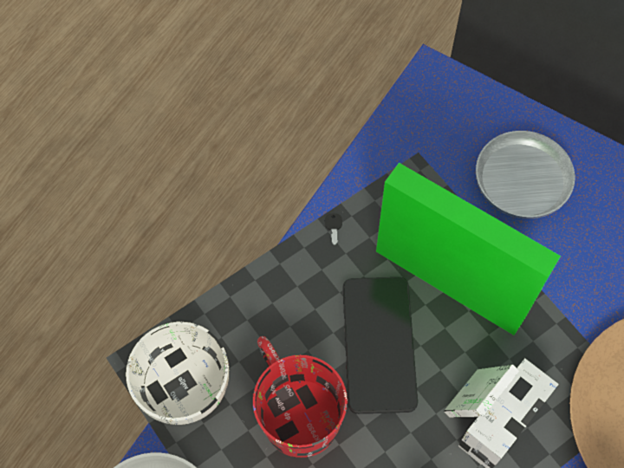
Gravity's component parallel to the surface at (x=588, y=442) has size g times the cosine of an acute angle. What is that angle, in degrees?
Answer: 56
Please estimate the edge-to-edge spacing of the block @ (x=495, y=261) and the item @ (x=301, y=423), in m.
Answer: 0.159
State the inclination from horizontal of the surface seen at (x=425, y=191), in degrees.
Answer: 0
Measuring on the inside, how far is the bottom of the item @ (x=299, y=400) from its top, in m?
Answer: 0.067
